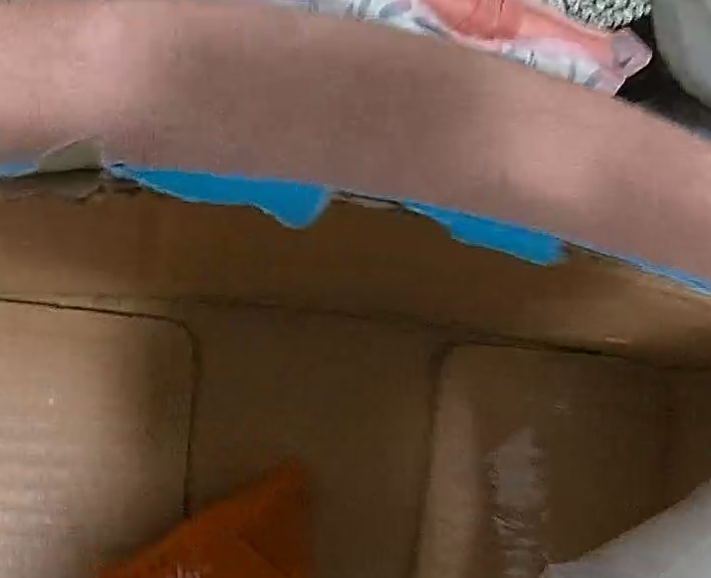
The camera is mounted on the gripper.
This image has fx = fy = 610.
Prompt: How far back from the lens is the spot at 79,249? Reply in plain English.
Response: Approximately 0.111 m.

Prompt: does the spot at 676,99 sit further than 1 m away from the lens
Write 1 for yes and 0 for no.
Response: 0

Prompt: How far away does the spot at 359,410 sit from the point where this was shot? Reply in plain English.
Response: About 0.195 m from the camera.

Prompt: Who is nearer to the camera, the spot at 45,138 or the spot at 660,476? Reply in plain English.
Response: That's the spot at 45,138.

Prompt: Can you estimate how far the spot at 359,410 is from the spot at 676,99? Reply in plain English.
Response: Around 0.778 m.

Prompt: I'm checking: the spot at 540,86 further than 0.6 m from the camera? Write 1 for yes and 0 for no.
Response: 0

